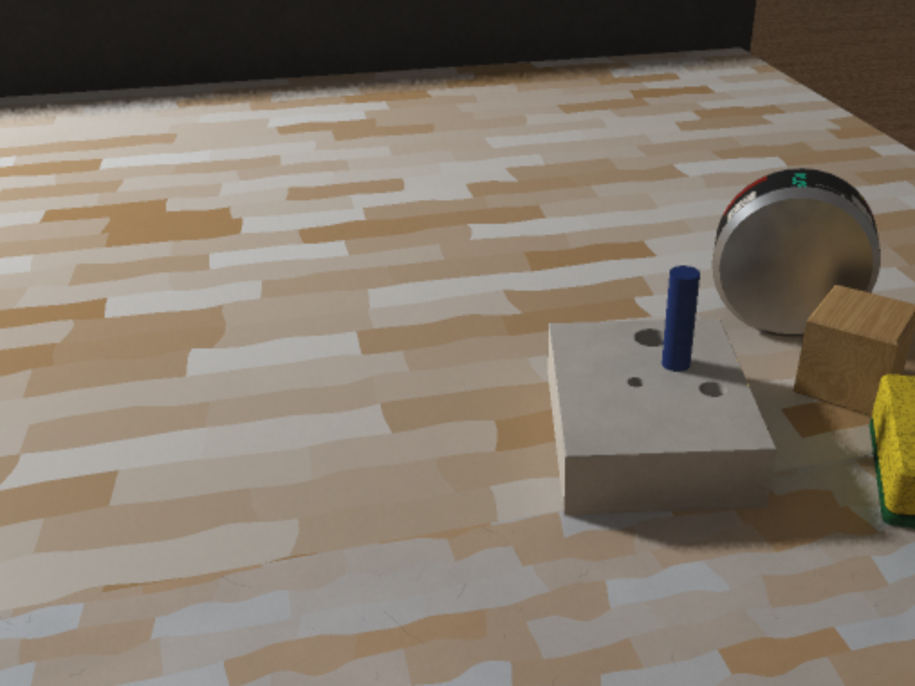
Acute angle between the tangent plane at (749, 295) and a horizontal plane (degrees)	90
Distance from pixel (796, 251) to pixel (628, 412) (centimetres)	14.9
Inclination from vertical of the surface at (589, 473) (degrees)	0
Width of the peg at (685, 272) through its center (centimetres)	1.3
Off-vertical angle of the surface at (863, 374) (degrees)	0
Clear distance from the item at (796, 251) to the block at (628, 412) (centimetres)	4.0
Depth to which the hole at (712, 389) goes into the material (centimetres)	0.6
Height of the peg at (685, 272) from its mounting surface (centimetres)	4.6
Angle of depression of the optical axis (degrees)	31
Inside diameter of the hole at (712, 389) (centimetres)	1.2
